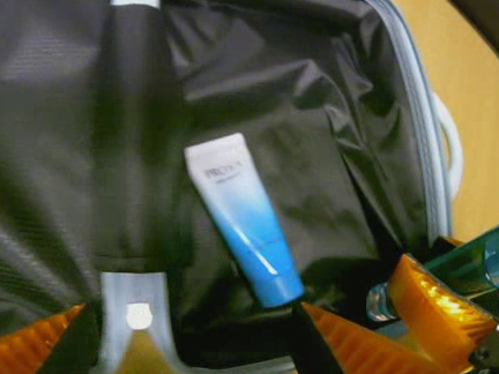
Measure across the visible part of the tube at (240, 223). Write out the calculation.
Real span ≈ 3.7 cm
Opposite edges: (221, 232), (273, 210)
Span in pixels = sqrt((273 - 221)^2 + (232 - 210)^2) = 56 px
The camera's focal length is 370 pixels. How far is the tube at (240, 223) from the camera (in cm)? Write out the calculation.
Distance = focal length * real span / span in pixels = 370 * 3.7 / 56 = 24.4 cm
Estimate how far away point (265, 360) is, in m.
0.18
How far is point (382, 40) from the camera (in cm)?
28.9
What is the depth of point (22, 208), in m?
0.18
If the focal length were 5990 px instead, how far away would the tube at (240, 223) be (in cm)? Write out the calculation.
Distance = focal length * real span / span in pixels = 5990 * 3.7 / 56 = 395.8 cm
